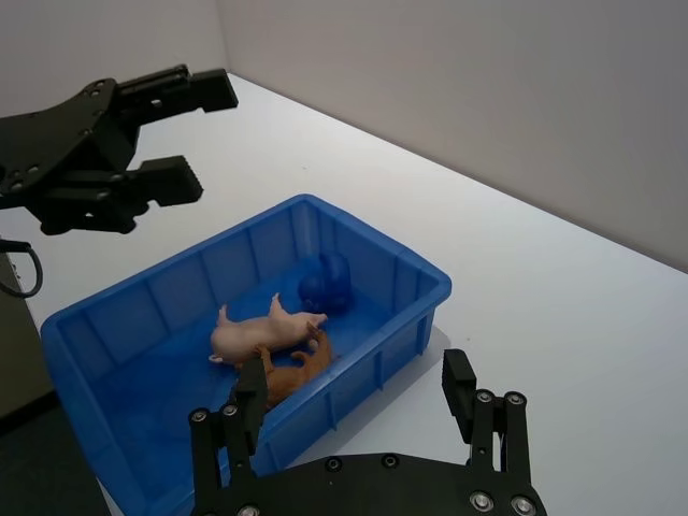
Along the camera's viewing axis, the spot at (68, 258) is 458 millimetres out.
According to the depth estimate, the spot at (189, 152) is 639 millimetres from the camera.
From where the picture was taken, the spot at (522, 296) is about 394 millimetres away.
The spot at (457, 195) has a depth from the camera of 519 millimetres.
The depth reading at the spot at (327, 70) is 675 millimetres.
